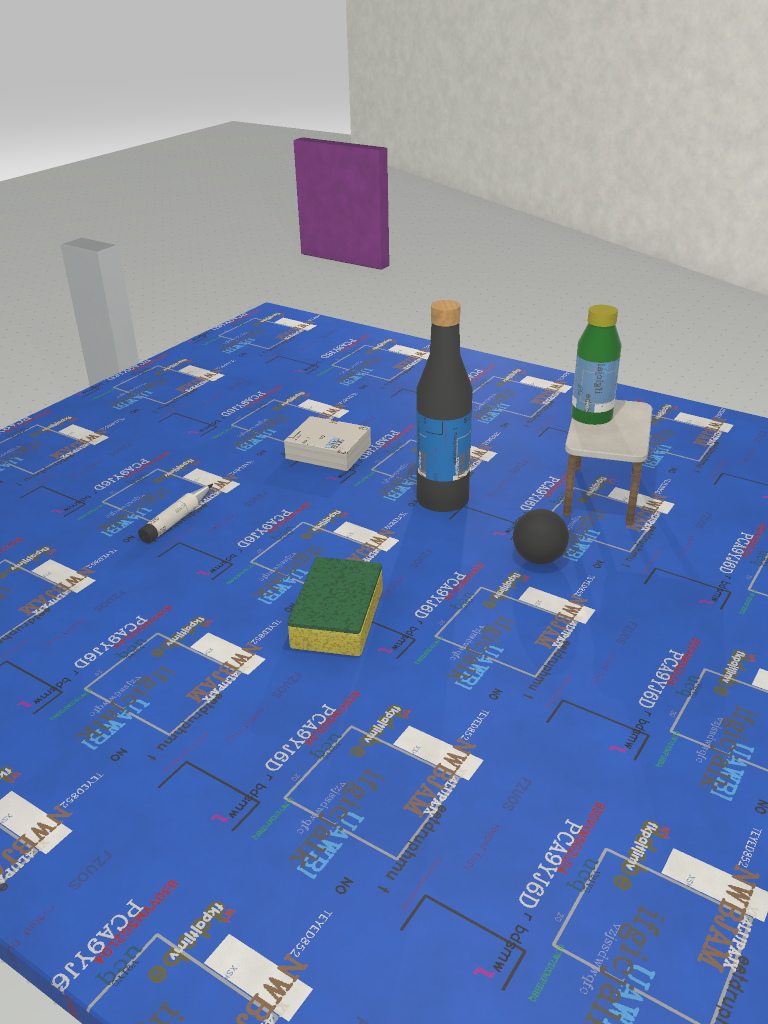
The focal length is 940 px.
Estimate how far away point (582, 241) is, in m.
4.209
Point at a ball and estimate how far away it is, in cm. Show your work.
Location: (540, 536)
Edges: (513, 536), (568, 536)
Size in the image = 568 - 513 = 55 px
True size ≈ 5.4 cm
Depth = focal length * true size / size in the image = 940 * 5.4 / 55 = 92.3 cm
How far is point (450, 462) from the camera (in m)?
1.025
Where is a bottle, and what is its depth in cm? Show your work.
Location: (597, 367)
Edges: (590, 424), (604, 305)
Size in the image = sqrt((604 - 590)^2 + (424 - 305)^2) = 120 px
True size ≈ 12.9 cm
Depth = focal length * true size / size in the image = 940 * 12.9 / 120 = 101.0 cm
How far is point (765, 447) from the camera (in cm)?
116.7
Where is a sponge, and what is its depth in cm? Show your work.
Location: (336, 606)
Edges: (296, 601), (375, 610)
Size in the image = sqrt((375 - 296)^2 + (610 - 601)^2) = 80 px
True size ≈ 7.4 cm
Depth = focal length * true size / size in the image = 940 * 7.4 / 80 = 87.0 cm
